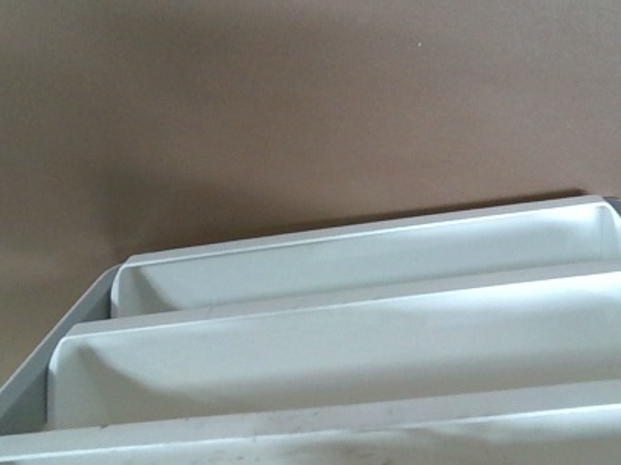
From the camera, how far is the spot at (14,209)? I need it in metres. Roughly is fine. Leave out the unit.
0.33
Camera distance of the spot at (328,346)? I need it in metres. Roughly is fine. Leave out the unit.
0.24
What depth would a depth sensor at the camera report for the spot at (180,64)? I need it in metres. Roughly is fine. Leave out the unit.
0.29
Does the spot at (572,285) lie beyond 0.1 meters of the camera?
yes
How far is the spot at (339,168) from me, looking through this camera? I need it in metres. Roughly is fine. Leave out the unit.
0.30
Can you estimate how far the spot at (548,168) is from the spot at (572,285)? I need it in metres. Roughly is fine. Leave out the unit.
0.09
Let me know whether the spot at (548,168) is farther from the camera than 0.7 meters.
no
